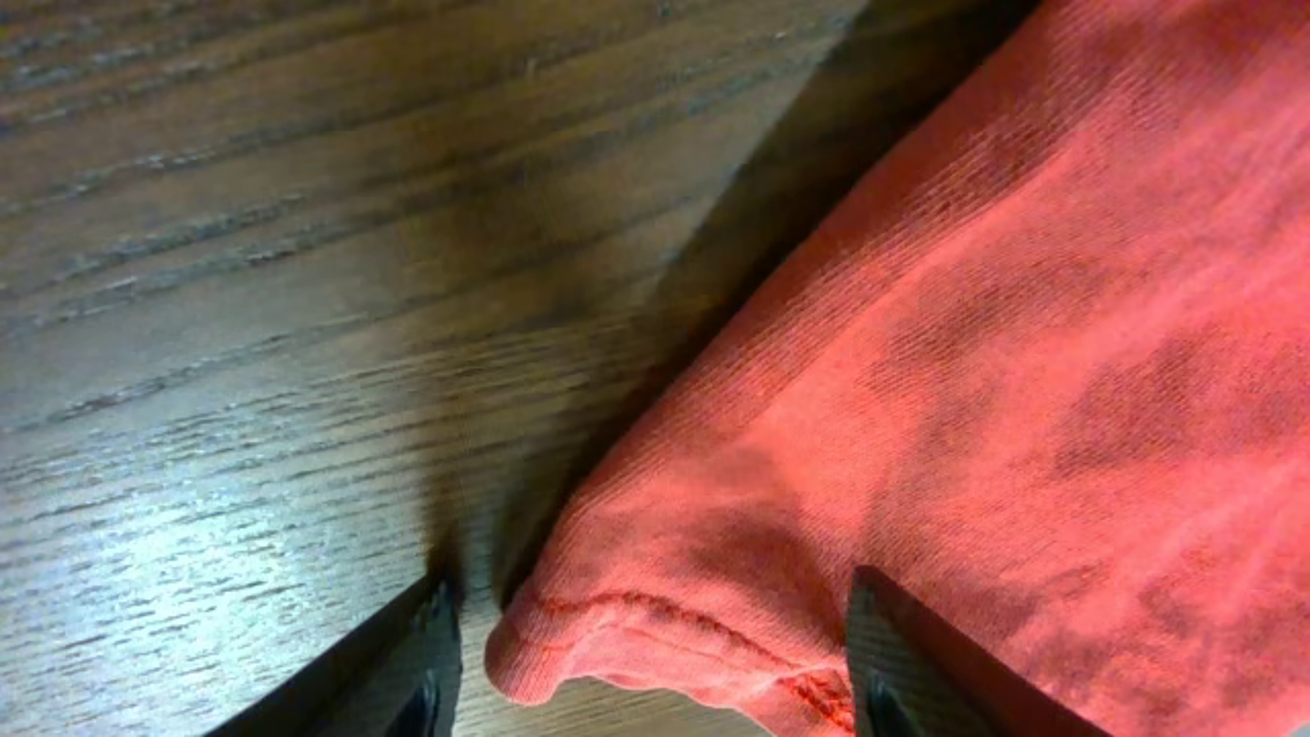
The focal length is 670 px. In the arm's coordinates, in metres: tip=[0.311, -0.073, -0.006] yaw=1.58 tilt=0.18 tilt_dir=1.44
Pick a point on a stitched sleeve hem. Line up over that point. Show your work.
Stitched sleeve hem: at (656, 627)
Spot straight below the gripper: (651, 605)
Gap right in the image ≈ 0.001 m
Gap up in the image ≈ -0.004 m
Image right, in the arm's axes = (cos(yaw), sin(yaw)) = (cos(1.58), sin(1.58)) = (-0.009, 1.000)
Image up, in the arm's axes = (-sin(yaw), cos(yaw)) = (-1.000, -0.009)
Move = gap right · image right + gap up · image up = 0.001 · (-0.009, 1.000) + (-0.004) · (-1.000, -0.009) = (0.004, 0.001) m
Target = tip + move = (0.311, -0.073) + (0.004, 0.001) = (0.315, -0.072) m
Length of the move = √(0.004² + 0.001²) = 0.004 m
Already lined up (within 0.02 m)? 0.004 < 0.02, so yes
